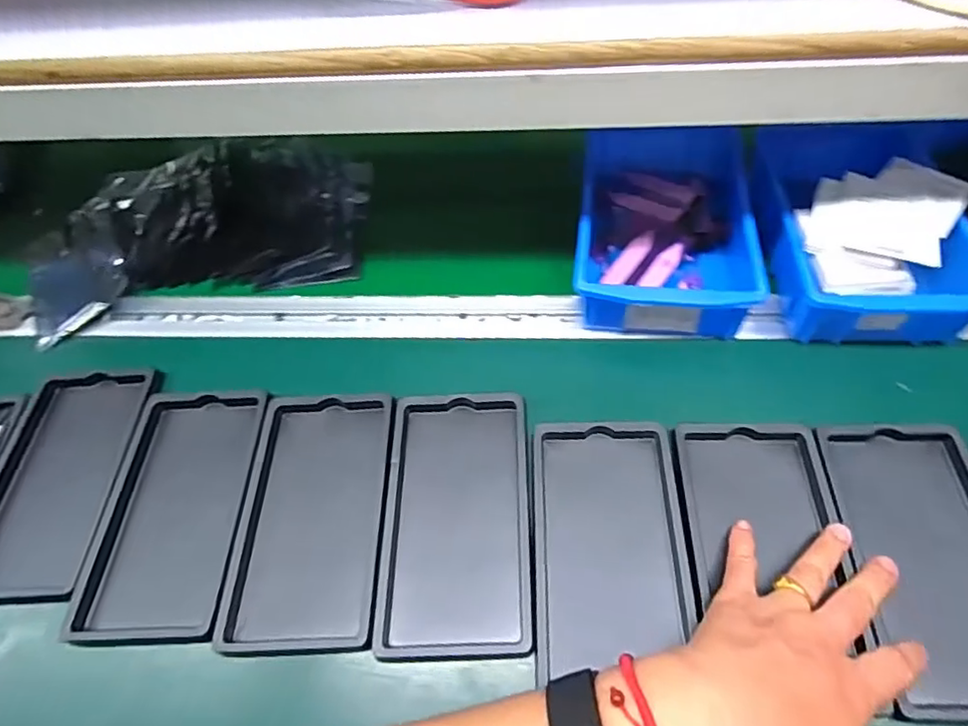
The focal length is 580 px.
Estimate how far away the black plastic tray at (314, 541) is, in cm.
38.1
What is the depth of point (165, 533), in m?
0.385
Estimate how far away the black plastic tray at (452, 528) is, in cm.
38.1
